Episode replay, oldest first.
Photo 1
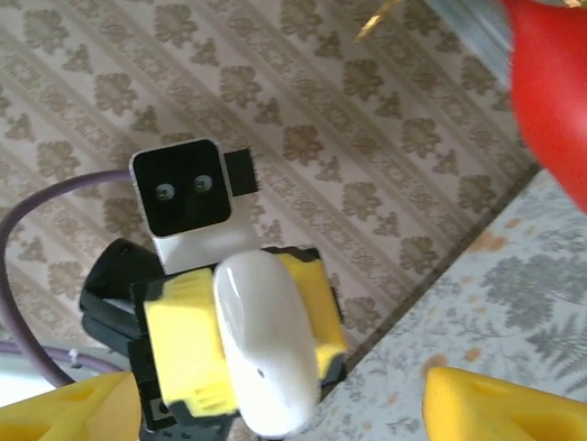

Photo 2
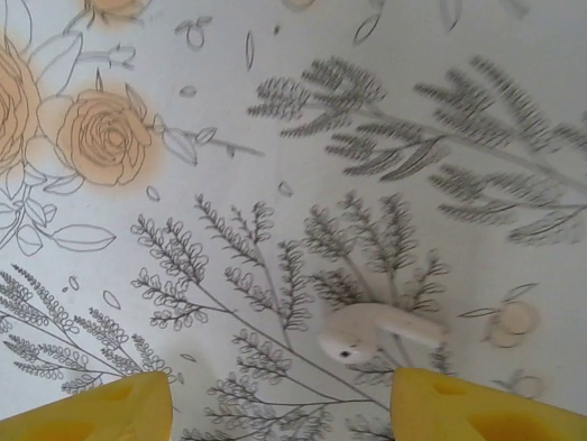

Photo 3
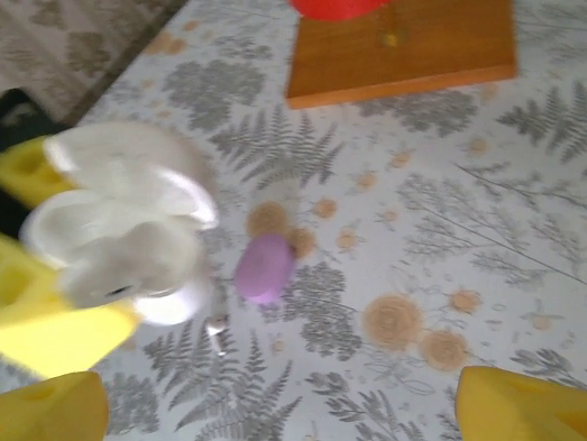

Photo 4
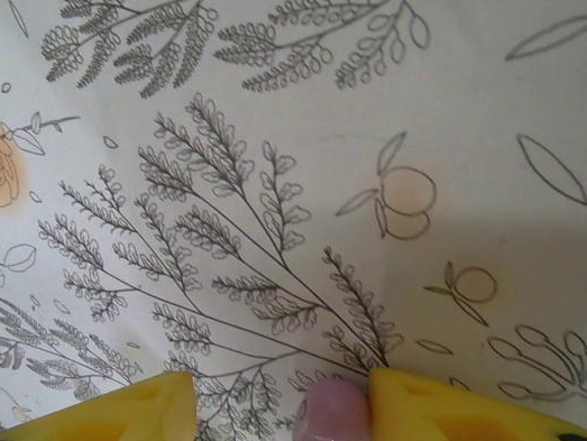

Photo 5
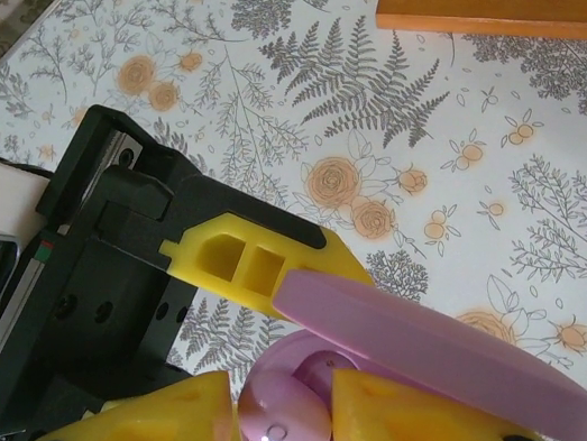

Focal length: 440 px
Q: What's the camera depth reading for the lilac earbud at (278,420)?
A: Relative to the camera, the lilac earbud at (278,420) sits at a depth of 9.3 cm.
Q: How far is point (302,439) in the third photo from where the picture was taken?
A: The range from the camera to point (302,439) in the third photo is 31.5 cm.
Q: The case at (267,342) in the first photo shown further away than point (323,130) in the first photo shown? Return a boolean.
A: false
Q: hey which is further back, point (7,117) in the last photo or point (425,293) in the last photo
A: When point (7,117) in the last photo and point (425,293) in the last photo are compared by camera distance, the farther is point (7,117) in the last photo.
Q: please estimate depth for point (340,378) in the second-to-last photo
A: Along the camera's viewing axis, point (340,378) in the second-to-last photo is 9.8 cm out.
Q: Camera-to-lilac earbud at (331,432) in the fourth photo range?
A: The camera is separated from the lilac earbud at (331,432) in the fourth photo by 9.0 cm.
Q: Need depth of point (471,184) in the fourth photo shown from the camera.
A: Point (471,184) in the fourth photo shown is at a depth of 7.2 cm.
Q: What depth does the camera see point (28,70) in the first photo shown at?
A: From where the picture was taken, point (28,70) in the first photo shown is about 66.3 cm away.
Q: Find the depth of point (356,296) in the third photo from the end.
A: Point (356,296) in the third photo from the end appears at a camera distance of 34.9 cm.
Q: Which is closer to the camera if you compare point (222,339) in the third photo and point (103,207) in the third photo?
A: Of point (222,339) in the third photo and point (103,207) in the third photo, nearest the camera position is point (103,207) in the third photo.
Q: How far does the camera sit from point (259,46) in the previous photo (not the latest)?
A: Point (259,46) in the previous photo (not the latest) is at a depth of 7.9 cm.
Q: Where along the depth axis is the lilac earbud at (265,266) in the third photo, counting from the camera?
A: The distance between the camera and the lilac earbud at (265,266) in the third photo comes out to 36.1 cm.
